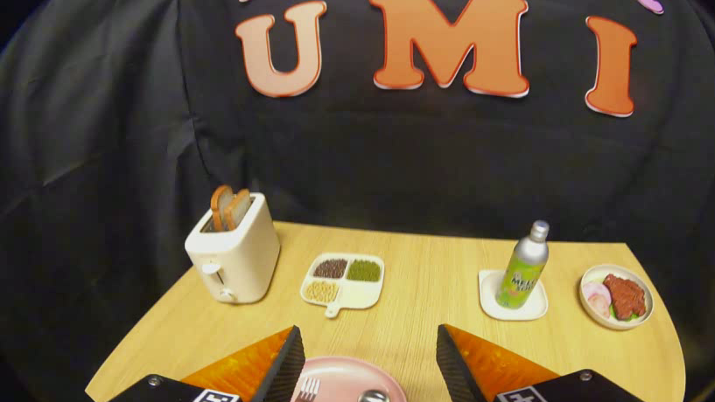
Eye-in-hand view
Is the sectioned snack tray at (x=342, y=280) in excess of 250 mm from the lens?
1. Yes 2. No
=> 1.
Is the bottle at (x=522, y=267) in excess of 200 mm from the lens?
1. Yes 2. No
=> 1.
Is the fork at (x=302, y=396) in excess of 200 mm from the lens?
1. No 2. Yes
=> 2.
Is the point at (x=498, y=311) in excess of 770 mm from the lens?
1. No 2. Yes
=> 1.
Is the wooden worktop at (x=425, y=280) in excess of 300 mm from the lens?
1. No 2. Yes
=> 2.
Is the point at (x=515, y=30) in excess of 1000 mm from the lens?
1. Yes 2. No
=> 2.
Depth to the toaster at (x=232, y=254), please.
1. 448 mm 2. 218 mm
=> 1.
